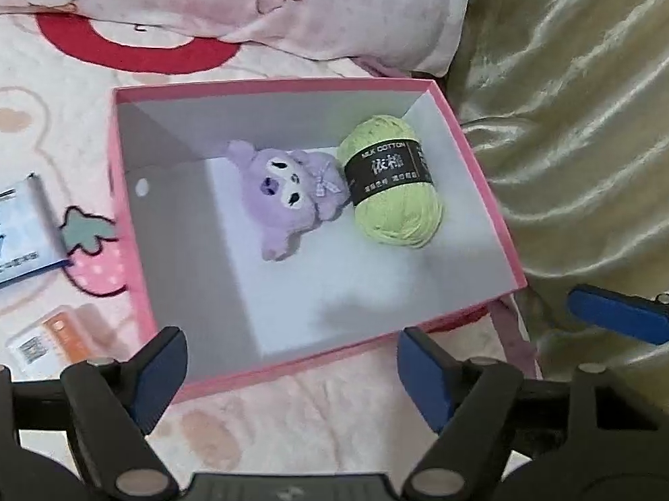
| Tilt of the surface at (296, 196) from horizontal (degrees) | 13 degrees |
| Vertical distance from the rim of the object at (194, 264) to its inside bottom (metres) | 0.100 metres |
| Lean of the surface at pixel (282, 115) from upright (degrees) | 2 degrees |
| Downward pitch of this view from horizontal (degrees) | 58 degrees |
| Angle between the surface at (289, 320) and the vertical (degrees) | 88 degrees |
